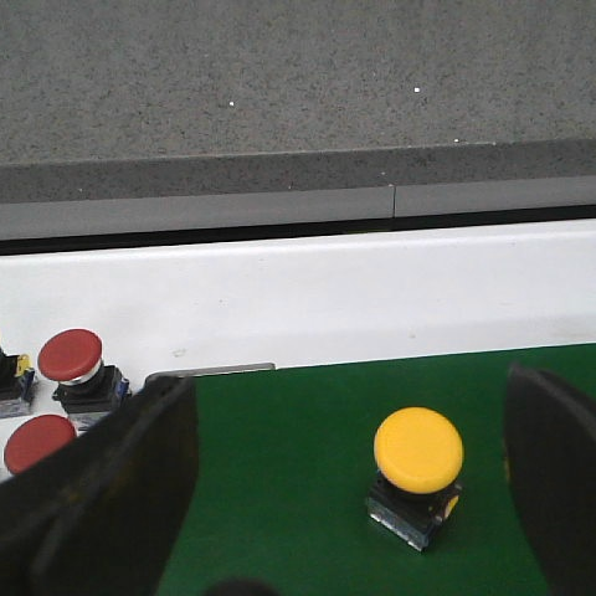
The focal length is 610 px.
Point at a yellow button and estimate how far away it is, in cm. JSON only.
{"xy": [417, 443], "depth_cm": 26.7}
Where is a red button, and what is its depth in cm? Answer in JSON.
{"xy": [42, 435], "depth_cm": 34.1}
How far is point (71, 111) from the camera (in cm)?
51.8
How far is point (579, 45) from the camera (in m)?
0.58
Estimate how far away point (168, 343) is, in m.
0.47
